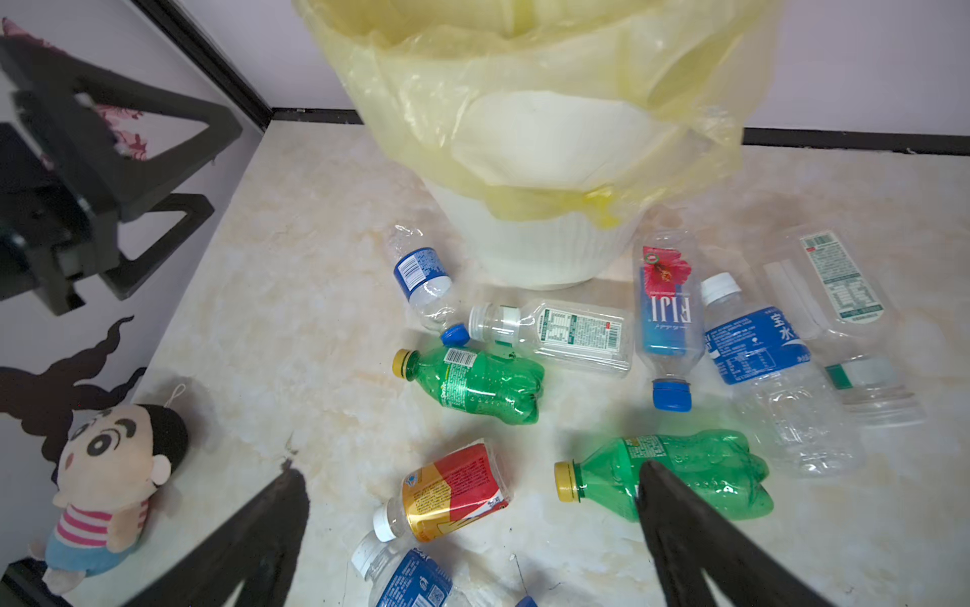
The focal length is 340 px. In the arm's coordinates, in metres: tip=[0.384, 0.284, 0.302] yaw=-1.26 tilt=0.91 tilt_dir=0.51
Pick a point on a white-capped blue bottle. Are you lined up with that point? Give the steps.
White-capped blue bottle: pixel (786, 399)
Going straight down, the gripper lands at: (538, 456)
Offset right in the picture ≈ 0.202 m
Offset up in the picture ≈ 0.039 m
Picture right, in the arm's axes = (cos(yaw), sin(yaw)) = (cos(-1.26), sin(-1.26)) = (0.306, -0.952)
Picture up, in the arm's axes = (-sin(yaw), cos(yaw)) = (0.952, 0.306)
Move = offset right × picture right + offset up × picture up = 0.202 × (0.306, -0.952) + 0.039 × (0.952, 0.306) = (0.099, -0.180) m
Target = tip + move = (0.384, 0.284) + (0.099, -0.180) = (0.483, 0.104) m
Length of the move = √(0.099² + (-0.180)²) = 0.205 m
Lined up (within 0.02 m)? 0.205 ≥ 0.02, so no
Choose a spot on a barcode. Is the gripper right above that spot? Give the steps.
Barcode: pixel (459, 357)
Going straight down, the gripper lands at: (538, 456)
Offset right in the picture ≈ -0.067 m
Offset up in the picture ≈ 0.087 m
Picture right, in the arm's axes = (cos(yaw), sin(yaw)) = (cos(-1.26), sin(-1.26)) = (0.306, -0.952)
Picture up, in the arm's axes = (-sin(yaw), cos(yaw)) = (0.952, 0.306)
Move = offset right × picture right + offset up × picture up = -0.067 × (0.306, -0.952) + 0.087 × (0.952, 0.306) = (0.062, 0.090) m
Target = tip + move = (0.384, 0.284) + (0.062, 0.090) = (0.446, 0.374) m
Length of the move = √(0.062² + 0.090²) = 0.109 m
Lined up (within 0.02 m)? 0.109 ≥ 0.02, so no
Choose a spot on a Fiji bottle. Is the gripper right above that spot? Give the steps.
Fiji bottle: pixel (668, 294)
Going straight down, the gripper lands at: (538, 456)
Offset right in the picture ≈ 0.136 m
Offset up in the picture ≈ 0.131 m
Picture right, in the arm's axes = (cos(yaw), sin(yaw)) = (cos(-1.26), sin(-1.26)) = (0.306, -0.952)
Picture up, in the arm's axes = (-sin(yaw), cos(yaw)) = (0.952, 0.306)
Move = offset right × picture right + offset up × picture up = 0.136 × (0.306, -0.952) + 0.131 × (0.952, 0.306) = (0.166, -0.089) m
Target = tip + move = (0.384, 0.284) + (0.166, -0.089) = (0.550, 0.195) m
Length of the move = √(0.166² + (-0.089)²) = 0.188 m
Lined up (within 0.02 m)? 0.188 ≥ 0.02, so no
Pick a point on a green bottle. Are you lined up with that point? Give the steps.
Green bottle: pixel (709, 458)
Going straight down, the gripper lands at: (538, 456)
Offset right in the picture ≈ 0.139 m
Offset up in the picture ≈ 0.000 m
Picture right, in the arm's axes = (cos(yaw), sin(yaw)) = (cos(-1.26), sin(-1.26)) = (0.306, -0.952)
Picture up, in the arm's axes = (-sin(yaw), cos(yaw)) = (0.952, 0.306)
Move = offset right × picture right + offset up × picture up = 0.139 × (0.306, -0.952) + 0.000 × (0.952, 0.306) = (0.043, -0.132) m
Target = tip + move = (0.384, 0.284) + (0.043, -0.132) = (0.427, 0.152) m
Length of the move = √(0.043² + (-0.132)²) = 0.139 m
Lined up (within 0.02 m)? 0.139 ≥ 0.02, so no
